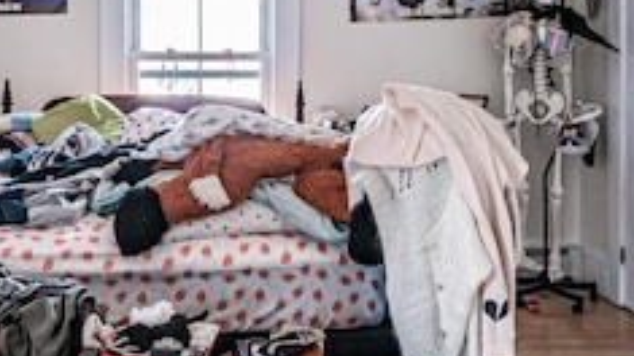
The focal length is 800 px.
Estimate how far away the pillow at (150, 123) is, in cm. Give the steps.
Edges: (121, 140), (179, 114)
True size ≈ 28.3 cm
Size in pixels = √((179 − 121)² + (140 − 114)²) = 64 px
Depth = focal length × true size ÷ size in pixels = 800 × 28.3 ÷ 64 = 353.8 cm
